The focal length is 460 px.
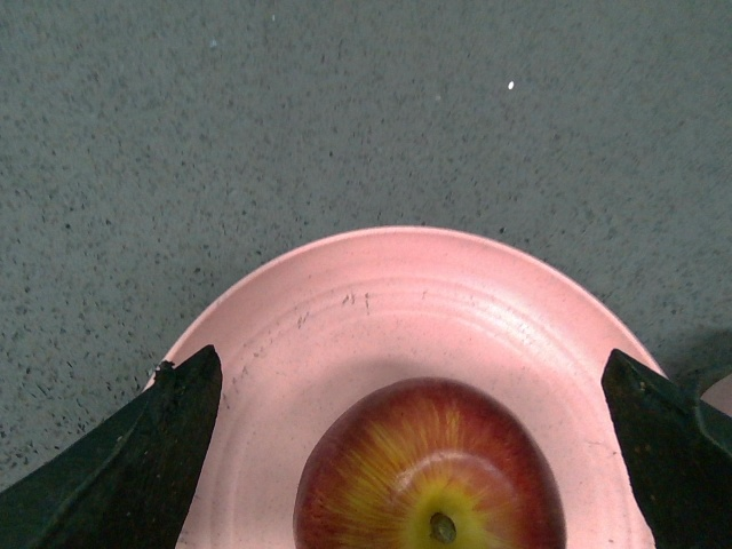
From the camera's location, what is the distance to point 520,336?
0.688 feet

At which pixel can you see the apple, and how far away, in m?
(428, 476), 0.116 m

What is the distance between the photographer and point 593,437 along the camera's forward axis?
0.196 meters

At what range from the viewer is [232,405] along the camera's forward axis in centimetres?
18.1

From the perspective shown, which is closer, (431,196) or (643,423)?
(643,423)

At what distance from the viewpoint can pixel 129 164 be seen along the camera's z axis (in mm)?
232

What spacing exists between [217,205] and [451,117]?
0.147 meters

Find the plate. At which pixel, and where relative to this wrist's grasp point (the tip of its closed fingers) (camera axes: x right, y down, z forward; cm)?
(389,292), offset (0.0, -1.4, 10.4)

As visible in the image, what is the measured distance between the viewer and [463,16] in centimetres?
31.9

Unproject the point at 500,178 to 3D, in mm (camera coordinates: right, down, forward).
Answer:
(77, -58, 260)

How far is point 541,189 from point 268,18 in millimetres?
202

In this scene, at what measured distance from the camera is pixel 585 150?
0.916ft

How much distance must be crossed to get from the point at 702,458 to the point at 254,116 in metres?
0.248

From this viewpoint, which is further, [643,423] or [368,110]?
[368,110]

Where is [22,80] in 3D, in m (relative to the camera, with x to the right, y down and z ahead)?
(-0.186, -0.109, 0.245)

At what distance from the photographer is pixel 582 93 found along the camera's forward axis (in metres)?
0.301

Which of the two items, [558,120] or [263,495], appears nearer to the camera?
[263,495]

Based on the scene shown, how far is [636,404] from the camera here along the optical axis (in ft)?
0.291
